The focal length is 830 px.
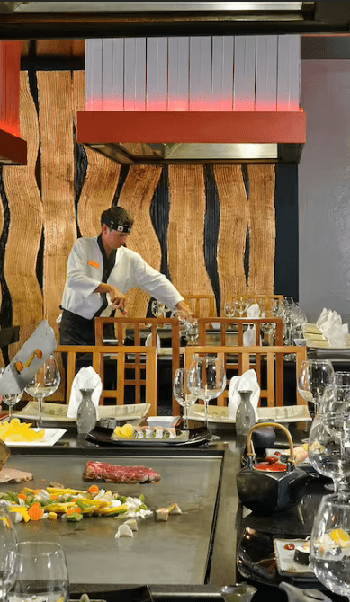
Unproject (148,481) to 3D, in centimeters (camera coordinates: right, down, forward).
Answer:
(-6, 43, 198)

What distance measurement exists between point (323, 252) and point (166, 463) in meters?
5.37

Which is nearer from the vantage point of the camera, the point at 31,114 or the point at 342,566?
the point at 342,566

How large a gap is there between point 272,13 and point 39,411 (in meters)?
1.43

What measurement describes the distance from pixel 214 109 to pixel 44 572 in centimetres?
509

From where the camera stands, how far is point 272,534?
155 centimetres

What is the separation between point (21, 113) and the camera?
7148mm

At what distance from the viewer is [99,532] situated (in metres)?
1.62

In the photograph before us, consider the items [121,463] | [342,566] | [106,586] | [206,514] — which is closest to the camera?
[342,566]

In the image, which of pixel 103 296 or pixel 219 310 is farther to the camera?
pixel 219 310

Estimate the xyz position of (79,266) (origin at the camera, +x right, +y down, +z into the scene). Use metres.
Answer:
(-0.67, -0.24, 5.80)

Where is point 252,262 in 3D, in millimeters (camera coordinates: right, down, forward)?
(682, -337, 7270)

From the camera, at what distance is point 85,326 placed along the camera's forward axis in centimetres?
588

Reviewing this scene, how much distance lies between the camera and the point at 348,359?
397 cm

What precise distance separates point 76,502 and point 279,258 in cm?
569

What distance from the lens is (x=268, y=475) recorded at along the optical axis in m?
1.68

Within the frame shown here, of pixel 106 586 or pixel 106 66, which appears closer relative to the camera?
pixel 106 586

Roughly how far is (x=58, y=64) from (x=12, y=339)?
2.40 metres

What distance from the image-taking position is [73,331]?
5871mm

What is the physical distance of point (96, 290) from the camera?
5.52 metres

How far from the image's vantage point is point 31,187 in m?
7.21

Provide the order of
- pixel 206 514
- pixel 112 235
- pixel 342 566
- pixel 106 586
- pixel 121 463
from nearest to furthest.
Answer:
pixel 342 566, pixel 106 586, pixel 206 514, pixel 121 463, pixel 112 235

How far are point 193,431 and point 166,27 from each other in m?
1.17
